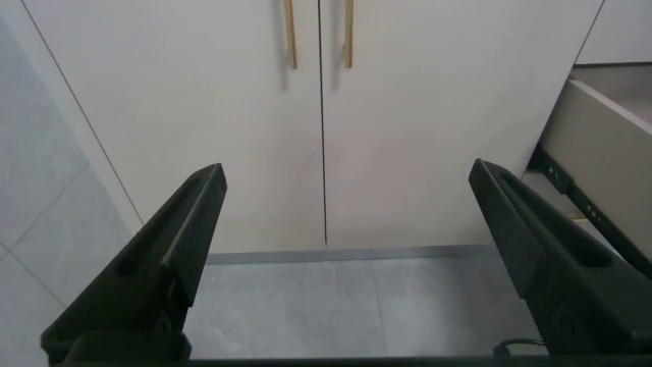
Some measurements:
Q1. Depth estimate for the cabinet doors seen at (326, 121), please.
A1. 0.539 metres

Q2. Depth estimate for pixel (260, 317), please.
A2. 0.750 metres

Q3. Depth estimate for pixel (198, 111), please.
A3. 0.520 metres

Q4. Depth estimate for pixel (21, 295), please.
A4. 0.441 metres

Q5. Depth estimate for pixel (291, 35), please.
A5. 0.427 metres

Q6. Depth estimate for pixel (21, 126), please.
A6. 0.448 metres

